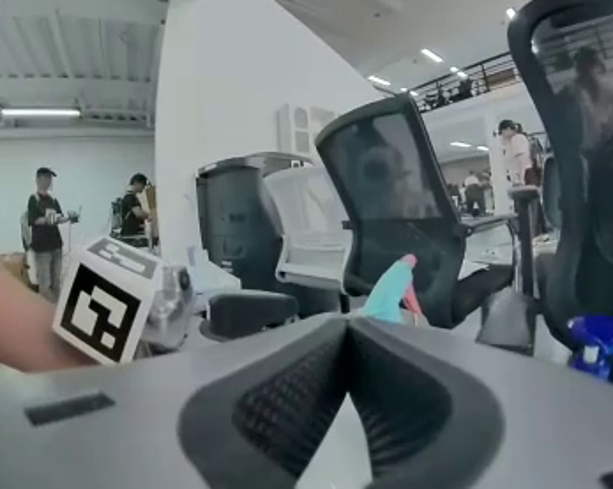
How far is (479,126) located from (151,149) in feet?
20.37

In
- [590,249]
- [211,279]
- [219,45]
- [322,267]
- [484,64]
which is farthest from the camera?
[484,64]

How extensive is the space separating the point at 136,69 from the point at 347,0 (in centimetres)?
470.0

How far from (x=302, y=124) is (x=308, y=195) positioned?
78.10 inches

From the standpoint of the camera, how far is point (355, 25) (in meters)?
5.14

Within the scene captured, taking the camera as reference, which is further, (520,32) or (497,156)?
(497,156)

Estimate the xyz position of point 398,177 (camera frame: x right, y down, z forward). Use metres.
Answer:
(0.244, -0.175, 0.666)

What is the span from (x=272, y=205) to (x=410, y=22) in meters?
6.22

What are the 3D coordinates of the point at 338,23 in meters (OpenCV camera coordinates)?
(0.620, -5.293, 5.055)

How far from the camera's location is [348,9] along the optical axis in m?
4.61

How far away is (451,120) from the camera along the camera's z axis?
479.1 centimetres

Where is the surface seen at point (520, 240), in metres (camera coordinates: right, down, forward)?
(0.562, 0.015, 0.584)

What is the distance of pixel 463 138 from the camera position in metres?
4.75

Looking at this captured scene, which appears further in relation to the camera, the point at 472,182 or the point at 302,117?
the point at 472,182

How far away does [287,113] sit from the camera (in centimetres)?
271.4

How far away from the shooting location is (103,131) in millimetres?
3546

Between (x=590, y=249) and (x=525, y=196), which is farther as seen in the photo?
(x=525, y=196)

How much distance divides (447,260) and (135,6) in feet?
9.41

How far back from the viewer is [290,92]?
284.8 cm

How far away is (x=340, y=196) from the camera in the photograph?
3.100ft

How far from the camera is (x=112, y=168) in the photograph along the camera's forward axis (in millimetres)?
3698

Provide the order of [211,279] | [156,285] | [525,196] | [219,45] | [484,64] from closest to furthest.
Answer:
1. [156,285]
2. [525,196]
3. [211,279]
4. [219,45]
5. [484,64]

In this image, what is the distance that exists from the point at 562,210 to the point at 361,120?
0.52 meters
